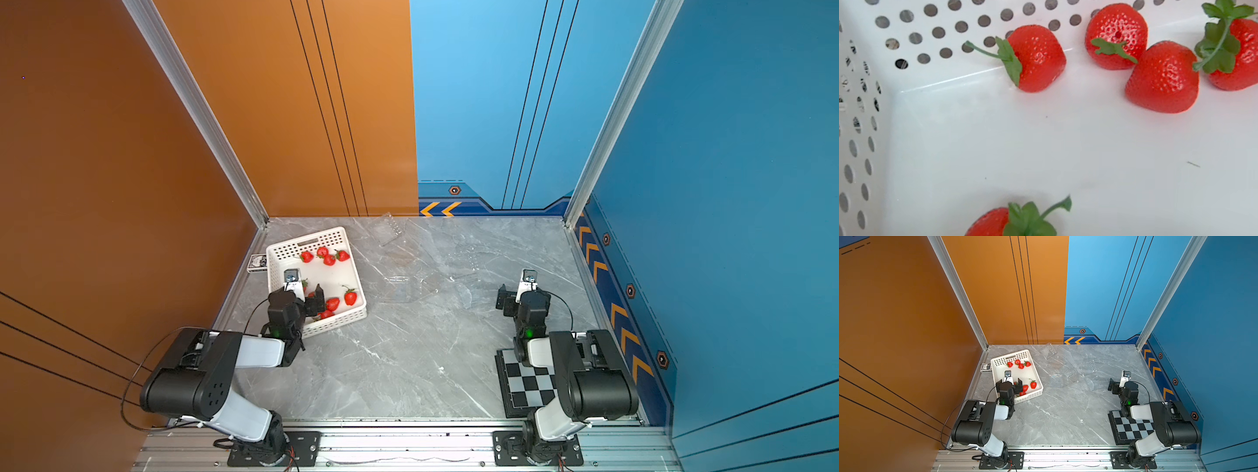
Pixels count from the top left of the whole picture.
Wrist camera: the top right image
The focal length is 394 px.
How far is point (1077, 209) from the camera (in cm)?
20.2
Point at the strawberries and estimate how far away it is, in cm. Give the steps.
Position in the image: (1162, 77)
Endpoints: (1135, 65), (1198, 90)
Size in the image = √((1198 - 1135)² + (90 - 65)²) = 68 px
Actual size ≈ 3.8 cm
Depth = focal length · actual size / size in the image = 394 · 3.8 / 68 = 22.0 cm
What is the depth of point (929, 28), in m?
0.257
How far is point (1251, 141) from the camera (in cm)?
21.7
